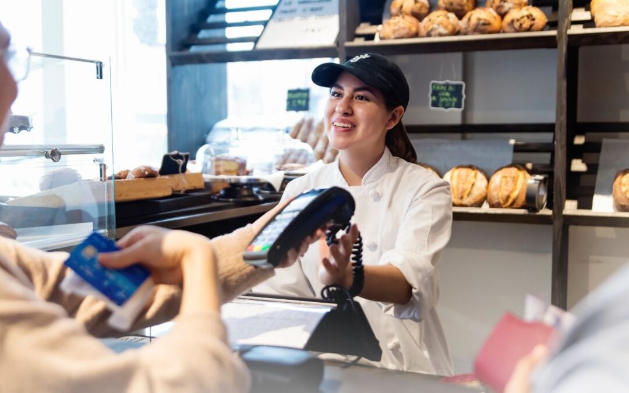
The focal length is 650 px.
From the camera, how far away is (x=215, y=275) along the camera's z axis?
2.10 feet

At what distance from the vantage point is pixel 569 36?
2.52 meters

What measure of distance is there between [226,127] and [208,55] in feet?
1.69

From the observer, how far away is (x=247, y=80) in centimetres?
364

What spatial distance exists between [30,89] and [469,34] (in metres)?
1.76

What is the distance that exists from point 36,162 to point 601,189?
2.12 metres

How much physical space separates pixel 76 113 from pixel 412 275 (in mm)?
966

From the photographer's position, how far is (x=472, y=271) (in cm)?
309

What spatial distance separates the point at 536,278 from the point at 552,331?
2698 millimetres

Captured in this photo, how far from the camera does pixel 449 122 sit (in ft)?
10.2

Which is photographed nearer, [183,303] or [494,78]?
[183,303]

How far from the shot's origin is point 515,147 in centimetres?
283

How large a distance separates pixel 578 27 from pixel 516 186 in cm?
68

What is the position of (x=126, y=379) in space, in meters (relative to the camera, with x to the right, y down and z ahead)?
(-0.15, 0.15, 0.52)

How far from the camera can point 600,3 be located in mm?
2490

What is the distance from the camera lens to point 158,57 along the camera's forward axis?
3.55 m

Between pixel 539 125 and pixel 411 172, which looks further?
pixel 539 125

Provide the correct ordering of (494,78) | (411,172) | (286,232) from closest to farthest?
(286,232) < (411,172) < (494,78)

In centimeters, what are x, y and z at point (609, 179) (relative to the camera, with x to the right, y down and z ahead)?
(119, -7, 265)

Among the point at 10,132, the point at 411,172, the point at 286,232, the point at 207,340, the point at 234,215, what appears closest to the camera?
the point at 207,340

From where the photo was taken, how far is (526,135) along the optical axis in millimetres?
2955

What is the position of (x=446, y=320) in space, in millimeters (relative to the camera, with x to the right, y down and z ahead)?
(622, 585, 3088)
